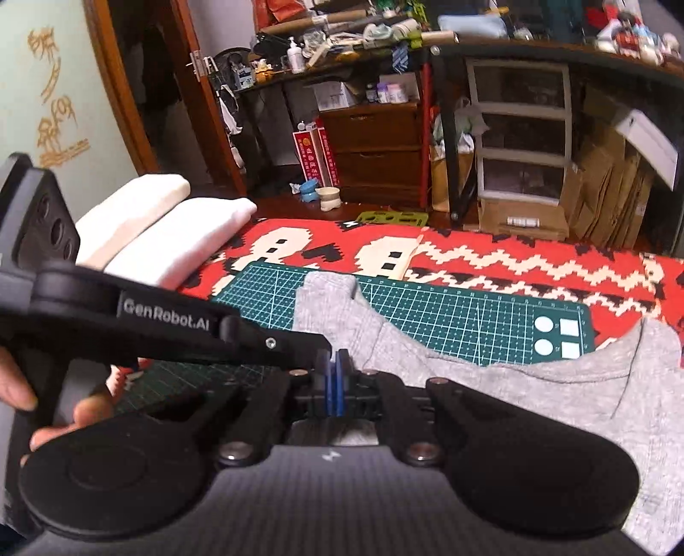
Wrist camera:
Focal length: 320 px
[request] Give me the depth of point 390,474.
[reply] approximately 2.1 inches
[request] Need depth of the red patterned cloth at 513,261 from the camera.
[reply] approximately 9.0 inches
[request] Estimate, in the real 3D scene, the distance from point 505,298 to the shirt at 513,385.
[reply] approximately 3.2 inches
